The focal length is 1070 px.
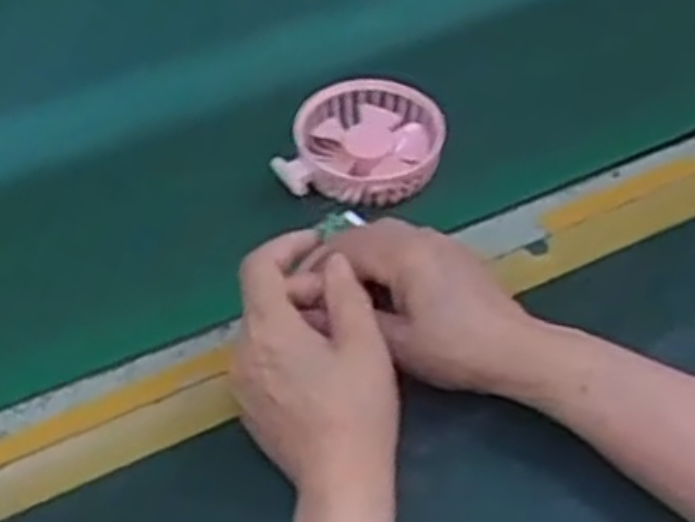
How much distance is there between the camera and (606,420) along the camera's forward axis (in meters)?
0.511

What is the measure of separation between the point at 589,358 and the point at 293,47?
348 millimetres

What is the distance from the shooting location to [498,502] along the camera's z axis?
0.523 m

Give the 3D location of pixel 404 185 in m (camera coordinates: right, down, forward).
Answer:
(0.034, -0.045, 0.641)

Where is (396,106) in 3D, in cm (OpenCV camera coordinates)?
(3.1, -9.9, 69.1)

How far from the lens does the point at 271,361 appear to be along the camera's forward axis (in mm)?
494

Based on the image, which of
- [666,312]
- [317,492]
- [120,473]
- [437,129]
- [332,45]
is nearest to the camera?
[317,492]

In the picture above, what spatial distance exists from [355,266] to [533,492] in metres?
0.143

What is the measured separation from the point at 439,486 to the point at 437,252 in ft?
0.386

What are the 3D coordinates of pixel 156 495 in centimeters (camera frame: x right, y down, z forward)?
(-9.3, 11.4, 51.6)

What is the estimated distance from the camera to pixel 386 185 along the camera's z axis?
0.639m

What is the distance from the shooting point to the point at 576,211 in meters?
0.634

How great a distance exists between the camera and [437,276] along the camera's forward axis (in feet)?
1.770

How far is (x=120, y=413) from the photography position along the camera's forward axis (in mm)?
548

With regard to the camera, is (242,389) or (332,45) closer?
(242,389)

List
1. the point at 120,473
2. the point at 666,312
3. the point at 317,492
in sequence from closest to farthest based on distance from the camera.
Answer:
the point at 317,492 → the point at 120,473 → the point at 666,312

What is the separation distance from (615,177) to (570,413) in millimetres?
194

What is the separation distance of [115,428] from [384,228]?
0.576 feet

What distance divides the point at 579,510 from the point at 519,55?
0.381 metres

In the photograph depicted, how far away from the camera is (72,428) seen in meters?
0.541

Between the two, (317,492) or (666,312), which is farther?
(666,312)

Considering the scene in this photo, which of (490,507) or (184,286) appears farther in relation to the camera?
(184,286)

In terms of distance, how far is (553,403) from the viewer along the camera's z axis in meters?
0.525
